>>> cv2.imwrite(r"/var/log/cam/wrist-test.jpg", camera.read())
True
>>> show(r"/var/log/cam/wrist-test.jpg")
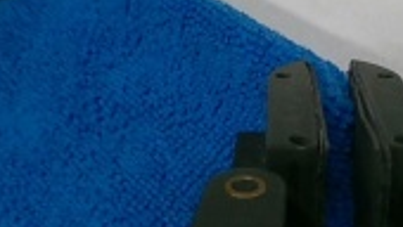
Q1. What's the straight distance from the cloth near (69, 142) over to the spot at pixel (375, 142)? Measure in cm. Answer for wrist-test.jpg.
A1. Somewhere around 7.0cm.

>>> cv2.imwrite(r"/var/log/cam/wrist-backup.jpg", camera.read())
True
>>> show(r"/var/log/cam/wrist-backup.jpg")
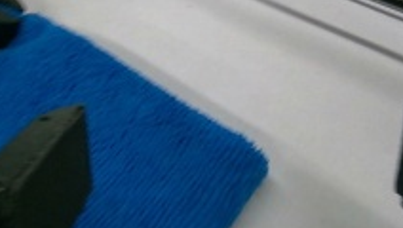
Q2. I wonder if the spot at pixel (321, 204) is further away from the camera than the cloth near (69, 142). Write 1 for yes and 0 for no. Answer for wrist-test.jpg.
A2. 0

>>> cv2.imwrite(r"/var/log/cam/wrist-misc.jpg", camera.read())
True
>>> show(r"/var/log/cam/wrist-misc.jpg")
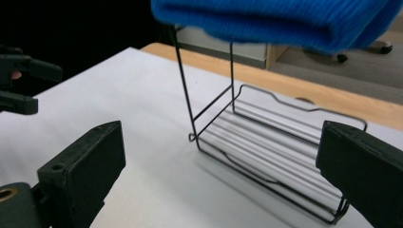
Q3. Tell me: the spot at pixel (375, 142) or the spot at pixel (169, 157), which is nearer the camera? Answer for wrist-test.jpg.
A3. The closer one is the spot at pixel (375, 142).

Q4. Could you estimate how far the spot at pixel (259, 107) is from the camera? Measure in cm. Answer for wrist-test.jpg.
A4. Roughly 9.8cm.

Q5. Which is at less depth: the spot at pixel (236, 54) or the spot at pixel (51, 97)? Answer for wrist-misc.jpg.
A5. The spot at pixel (51, 97) is closer.

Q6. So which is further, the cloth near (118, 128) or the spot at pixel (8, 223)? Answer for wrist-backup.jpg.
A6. The more distant is the cloth near (118, 128).

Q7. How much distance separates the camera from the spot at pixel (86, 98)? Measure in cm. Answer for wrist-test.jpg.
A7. 12.3cm.

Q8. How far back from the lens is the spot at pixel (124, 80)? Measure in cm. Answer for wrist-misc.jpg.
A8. That's 53.4cm.

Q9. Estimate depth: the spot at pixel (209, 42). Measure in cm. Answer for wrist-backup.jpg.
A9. It's about 17.9cm away.

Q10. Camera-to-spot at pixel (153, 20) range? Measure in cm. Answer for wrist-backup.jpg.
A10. The spot at pixel (153, 20) sits about 19.1cm away.

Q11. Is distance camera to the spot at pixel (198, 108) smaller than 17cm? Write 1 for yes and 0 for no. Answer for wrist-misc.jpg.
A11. 0

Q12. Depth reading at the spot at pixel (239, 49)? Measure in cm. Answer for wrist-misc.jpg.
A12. Estimated at 165.9cm.

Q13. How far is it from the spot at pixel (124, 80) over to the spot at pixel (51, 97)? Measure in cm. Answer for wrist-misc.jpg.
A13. Around 18.4cm, point to point.

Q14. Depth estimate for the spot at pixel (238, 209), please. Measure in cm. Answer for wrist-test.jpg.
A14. Around 6.3cm.

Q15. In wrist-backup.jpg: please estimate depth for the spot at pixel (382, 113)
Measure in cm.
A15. The camera is 15.0cm from the spot at pixel (382, 113).

